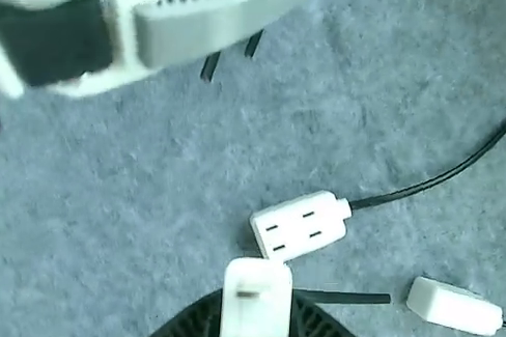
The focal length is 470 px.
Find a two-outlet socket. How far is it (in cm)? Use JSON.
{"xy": [301, 227], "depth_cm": 25.5}
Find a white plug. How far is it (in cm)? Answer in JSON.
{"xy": [252, 315], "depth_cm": 11.8}
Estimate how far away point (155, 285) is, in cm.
26.1
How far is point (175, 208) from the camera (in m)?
0.261
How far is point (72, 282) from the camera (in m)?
0.254
